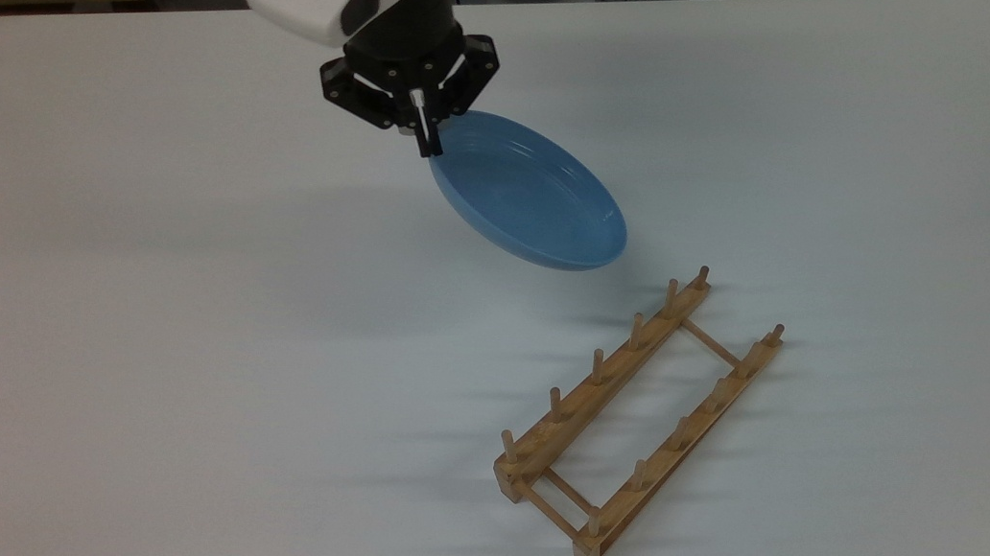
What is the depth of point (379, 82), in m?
0.612
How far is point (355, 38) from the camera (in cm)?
55.9
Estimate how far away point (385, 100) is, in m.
0.649
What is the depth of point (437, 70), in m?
0.605
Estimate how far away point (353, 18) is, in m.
0.492
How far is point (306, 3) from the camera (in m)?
0.477
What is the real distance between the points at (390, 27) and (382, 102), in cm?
11.1
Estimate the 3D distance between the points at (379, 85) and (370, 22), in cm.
7.8
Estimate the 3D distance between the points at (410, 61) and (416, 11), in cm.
6.6
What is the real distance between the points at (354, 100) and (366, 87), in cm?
2.3
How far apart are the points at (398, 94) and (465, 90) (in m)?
0.050
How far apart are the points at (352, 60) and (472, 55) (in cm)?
8.5
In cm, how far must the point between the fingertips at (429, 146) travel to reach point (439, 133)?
2.3
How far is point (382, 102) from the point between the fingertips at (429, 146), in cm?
6.0
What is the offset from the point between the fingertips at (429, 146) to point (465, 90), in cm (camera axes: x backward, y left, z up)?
5.8, -3.9, 3.0
